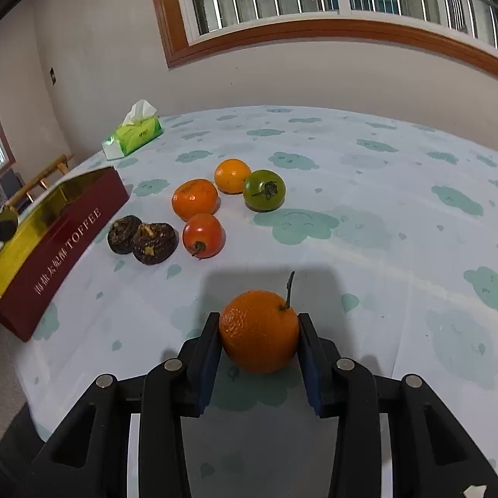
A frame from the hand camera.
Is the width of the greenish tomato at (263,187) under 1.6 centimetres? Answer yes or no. No.
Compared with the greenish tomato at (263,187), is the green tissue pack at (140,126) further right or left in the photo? Left.
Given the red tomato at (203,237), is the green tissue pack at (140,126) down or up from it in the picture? Up.
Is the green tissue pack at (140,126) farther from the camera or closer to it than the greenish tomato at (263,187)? Farther.
